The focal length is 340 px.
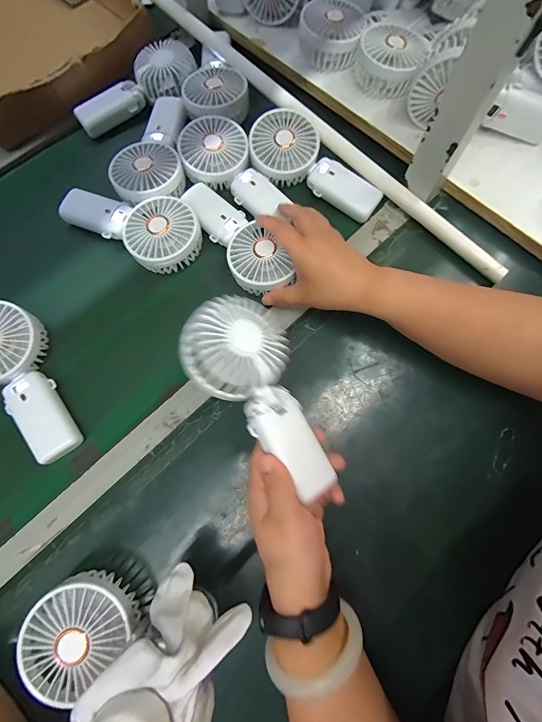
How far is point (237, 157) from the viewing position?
43.2 centimetres

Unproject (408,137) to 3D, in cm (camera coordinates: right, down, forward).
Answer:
(18.1, -29.4, 45.1)

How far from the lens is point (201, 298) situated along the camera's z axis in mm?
433

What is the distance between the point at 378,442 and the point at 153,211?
0.372 meters

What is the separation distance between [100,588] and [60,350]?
0.250 meters

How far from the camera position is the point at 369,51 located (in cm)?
42.8

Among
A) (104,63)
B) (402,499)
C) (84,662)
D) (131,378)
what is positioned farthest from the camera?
(104,63)

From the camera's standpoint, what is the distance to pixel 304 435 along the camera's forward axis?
294mm

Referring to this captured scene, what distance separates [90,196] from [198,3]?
1.113 ft

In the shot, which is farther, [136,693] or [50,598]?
[50,598]

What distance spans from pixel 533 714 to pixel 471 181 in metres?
0.483

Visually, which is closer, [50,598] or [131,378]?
[50,598]

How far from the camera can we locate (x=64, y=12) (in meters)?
0.542

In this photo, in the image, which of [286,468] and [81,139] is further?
[81,139]

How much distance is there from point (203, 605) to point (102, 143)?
57.7cm

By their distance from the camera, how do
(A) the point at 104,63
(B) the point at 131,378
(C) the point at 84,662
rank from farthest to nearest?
(A) the point at 104,63 → (B) the point at 131,378 → (C) the point at 84,662

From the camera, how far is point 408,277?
0.347m

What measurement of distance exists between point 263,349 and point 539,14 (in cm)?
30.9

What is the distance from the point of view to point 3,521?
1.162ft

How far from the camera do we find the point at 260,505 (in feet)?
0.866

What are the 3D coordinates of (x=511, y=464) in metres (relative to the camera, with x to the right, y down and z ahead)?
(0.251, 0.108, 0.358)

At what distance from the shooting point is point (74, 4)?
1.788 ft

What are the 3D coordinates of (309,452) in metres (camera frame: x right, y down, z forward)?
(0.032, 0.077, 0.291)
